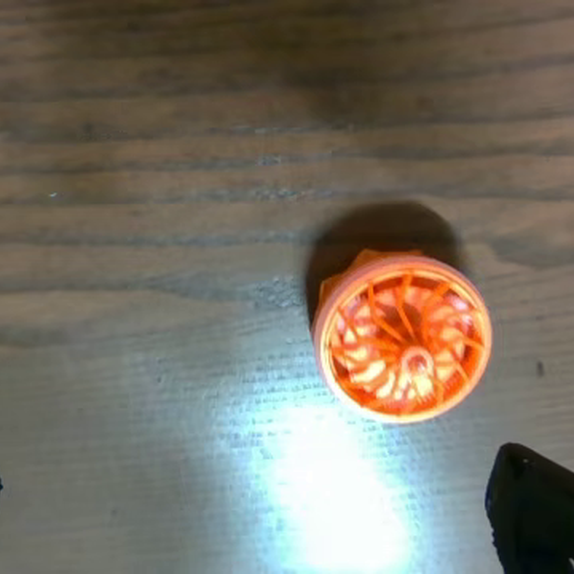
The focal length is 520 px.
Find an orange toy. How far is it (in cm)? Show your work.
Position in the image: (401, 319)
Edge pixels: (314, 322), (489, 354)
Size in the image = sqrt((489 - 314)**2 + (354 - 322)**2) = 178 px
Physical size ~ 5.1 cm
Depth = focal length * physical size / size in the image = 520 * 5.1 / 178 = 14.9 cm
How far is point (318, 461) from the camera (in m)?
0.191
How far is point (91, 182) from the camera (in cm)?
16.6
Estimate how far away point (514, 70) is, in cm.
15.3
